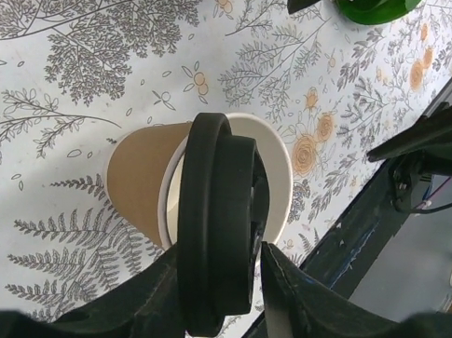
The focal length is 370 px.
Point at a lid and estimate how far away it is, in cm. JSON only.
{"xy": [225, 190], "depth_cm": 11.6}
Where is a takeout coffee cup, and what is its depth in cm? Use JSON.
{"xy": [144, 165], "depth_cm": 18.0}
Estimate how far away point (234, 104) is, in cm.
29.1
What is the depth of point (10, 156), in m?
0.194
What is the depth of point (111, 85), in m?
0.222
